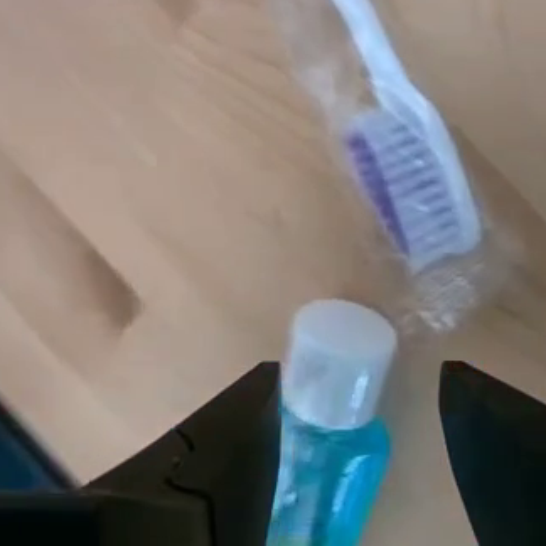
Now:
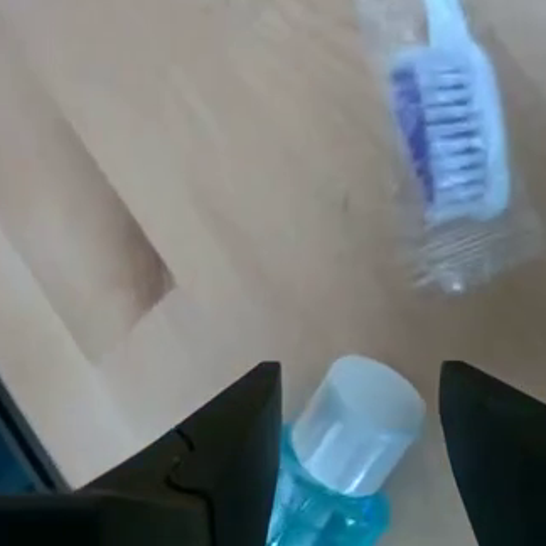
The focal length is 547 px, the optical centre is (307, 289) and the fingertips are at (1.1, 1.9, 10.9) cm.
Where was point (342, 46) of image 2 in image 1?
[250, 76]
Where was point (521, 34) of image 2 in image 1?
[414, 55]
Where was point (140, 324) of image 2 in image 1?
[118, 342]
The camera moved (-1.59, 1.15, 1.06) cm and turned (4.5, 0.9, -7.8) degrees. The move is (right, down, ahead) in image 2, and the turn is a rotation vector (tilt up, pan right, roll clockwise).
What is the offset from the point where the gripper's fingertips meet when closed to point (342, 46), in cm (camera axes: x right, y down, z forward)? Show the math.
Same point in image 1: (250, 76)
Lens distortion: small
Without the rotation = (250, 76) rotated by (-4.5, -0.9, 7.8) degrees = (269, 118)
Parallax in x = 269 − 342 = -73 px
Pixels from centre = 269 − 307 = -38 px
Depth = (focal length × move right − pixels from centre × move ahead) ÷ parallax = (547 × (-1.59) − (-38) × 1.06) ÷ (-73) = (-869.73 − (-40.28)) ÷ (-73) = -829.45 ÷ (-73) = 11.4 cm
Right of the camera = (x − centre x) × depth ÷ focal length = (342 − 307) × 11.4 ÷ 547 = 0.7 cm
Down from the camera = (y − centre y) × depth ÷ focal length = (46 − 289) × 11.4 ÷ 547 = -5.1 cm
Offset = (right, down, depth) − fingertips = (0.7, -5.1, 11.4) − (1.1, 1.9, 10.9) = (-0.4, -7.0, 0.5) cm
Would closing now pinch that exact spot? no
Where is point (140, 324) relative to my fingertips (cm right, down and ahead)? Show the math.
Same point in image 1: (118, 342)
Lens distortion: small
Without the rotation = (118, 342) rotated by (-4.5, -0.9, 7.8) degrees = (98, 359)
Parallax in x = 98 − 140 = -42 px
Pixels from centre = 98 − 307 = -209 px
Depth = (focal length × move right − pixels from centre × move ahead) ÷ parallax = (547 × (-1.59) − (-209) × 1.06) ÷ (-42) = (-869.73 − (-221.54)) ÷ (-42) = -648.19 ÷ (-42) = 15.4 cm
Right of the camera = (x − centre x) × depth ÷ focal length = (140 − 307) × 15.4 ÷ 547 = -4.7 cm
Down from the camera = (y − centre y) × depth ÷ focal length = (324 − 289) × 15.4 ÷ 547 = 1.0 cm
Offset = (right, down, depth) − fingertips = (-4.7, 1.0, 15.4) − (1.1, 1.9, 10.9) = (-5.8, -0.9, 4.5) cm
Would closing now pinch that exact spot? no
